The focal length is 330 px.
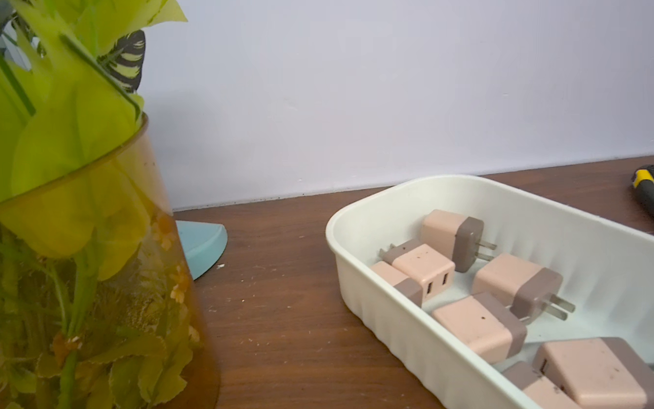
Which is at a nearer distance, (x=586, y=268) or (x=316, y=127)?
(x=586, y=268)

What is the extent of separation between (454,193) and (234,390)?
0.828 ft

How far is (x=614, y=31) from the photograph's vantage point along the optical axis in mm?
455

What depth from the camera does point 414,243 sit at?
0.30 m

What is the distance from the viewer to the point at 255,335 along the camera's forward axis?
0.25m

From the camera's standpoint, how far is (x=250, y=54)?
425mm

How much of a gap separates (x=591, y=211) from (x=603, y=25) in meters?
0.21

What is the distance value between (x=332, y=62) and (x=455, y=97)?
16.8 cm

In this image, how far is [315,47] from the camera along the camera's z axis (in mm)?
429

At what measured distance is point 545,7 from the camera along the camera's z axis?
436 mm

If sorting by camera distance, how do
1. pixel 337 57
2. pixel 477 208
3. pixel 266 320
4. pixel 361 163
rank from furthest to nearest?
pixel 361 163, pixel 337 57, pixel 477 208, pixel 266 320

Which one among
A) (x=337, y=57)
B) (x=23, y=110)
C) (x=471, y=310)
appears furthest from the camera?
(x=337, y=57)

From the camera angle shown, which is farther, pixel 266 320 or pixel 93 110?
pixel 266 320

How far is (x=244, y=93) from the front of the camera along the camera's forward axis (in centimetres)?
44.2

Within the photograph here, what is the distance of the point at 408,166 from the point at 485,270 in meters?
0.25

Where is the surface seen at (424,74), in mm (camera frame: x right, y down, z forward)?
(120, -147, 454)

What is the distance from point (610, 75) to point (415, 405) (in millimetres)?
486

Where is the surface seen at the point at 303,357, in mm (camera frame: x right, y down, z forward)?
(-18, 108, 233)

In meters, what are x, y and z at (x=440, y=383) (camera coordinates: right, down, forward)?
(0.066, 0.097, 0.183)

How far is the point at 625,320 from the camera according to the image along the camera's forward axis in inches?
9.04

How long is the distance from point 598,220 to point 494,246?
74 mm

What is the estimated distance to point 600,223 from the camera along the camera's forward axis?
0.24 meters

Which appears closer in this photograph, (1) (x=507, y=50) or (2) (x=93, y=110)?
(2) (x=93, y=110)
